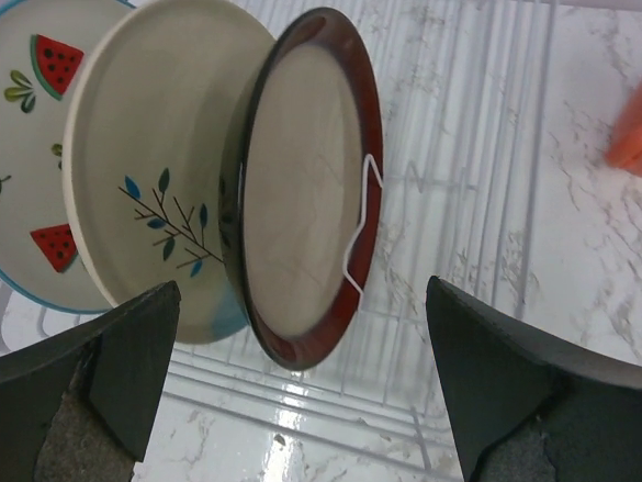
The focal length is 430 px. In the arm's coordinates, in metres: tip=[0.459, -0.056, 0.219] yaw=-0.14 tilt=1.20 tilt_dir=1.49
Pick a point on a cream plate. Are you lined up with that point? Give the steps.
Cream plate: at (15, 73)
Going straight down, the gripper lands at: (336, 335)
Gap right in the image ≈ -0.161 m
Gap up in the image ≈ 0.129 m
Image right, in the arm's axes = (cos(yaw), sin(yaw)) = (cos(-0.14), sin(-0.14)) = (0.990, -0.140)
Image up, in the arm's axes = (-sin(yaw), cos(yaw)) = (0.140, 0.990)
Move = gap right × image right + gap up × image up = -0.161 × (0.990, -0.140) + 0.129 × (0.140, 0.990) = (-0.141, 0.150) m
Goal = tip + move = (0.459, -0.056) + (-0.141, 0.150) = (0.318, 0.094) m
Length of the move = √((-0.141)² + 0.150²) = 0.206 m
Lined up (within 0.02 m)? 0.206 ≥ 0.02, so no
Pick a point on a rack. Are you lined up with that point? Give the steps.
Rack: at (459, 51)
Going straight down, the gripper lands at: (336, 335)
Gap right in the image ≈ 0.114 m
Gap up in the image ≈ 0.255 m
Image right, in the arm's axes = (cos(yaw), sin(yaw)) = (cos(-0.14), sin(-0.14)) = (0.990, -0.140)
Image up, in the arm's axes = (-sin(yaw), cos(yaw)) = (0.140, 0.990)
Move = gap right × image right + gap up × image up = 0.114 × (0.990, -0.140) + 0.255 × (0.140, 0.990) = (0.149, 0.236) m
Goal = tip + move = (0.459, -0.056) + (0.149, 0.236) = (0.608, 0.180) m
Length of the move = √(0.149² + 0.236²) = 0.279 m
Lined up (within 0.02 m)? 0.279 ≥ 0.02, so no
